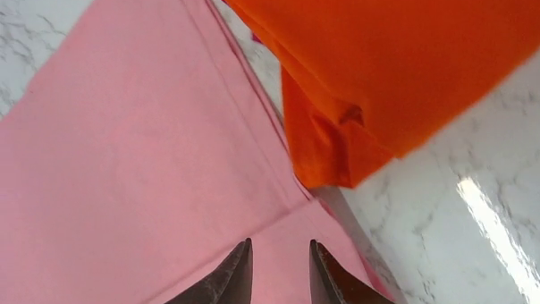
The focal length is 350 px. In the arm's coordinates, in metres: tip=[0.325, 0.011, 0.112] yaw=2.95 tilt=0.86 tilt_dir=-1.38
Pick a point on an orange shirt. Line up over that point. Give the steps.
Orange shirt: pixel (382, 63)
Spot straight below the gripper: (338, 221)
Error right in the picture ≈ 0.035 m
Error up in the picture ≈ 0.085 m
Picture right, in the arm's axes = (cos(yaw), sin(yaw)) = (cos(2.95), sin(2.95)) = (-0.982, 0.190)
Picture up, in the arm's axes = (-sin(yaw), cos(yaw)) = (-0.190, -0.982)
Move = error right · picture right + error up · picture up = 0.035 · (-0.982, 0.190) + 0.085 · (-0.190, -0.982) = (-0.051, -0.077) m
Target = tip + move = (0.325, 0.011) + (-0.051, -0.077) = (0.274, -0.066) m
Length of the move = √((-0.051)² + (-0.077)²) = 0.092 m
Lined up already (within 0.02 m)? 0.092 ≥ 0.02, so no
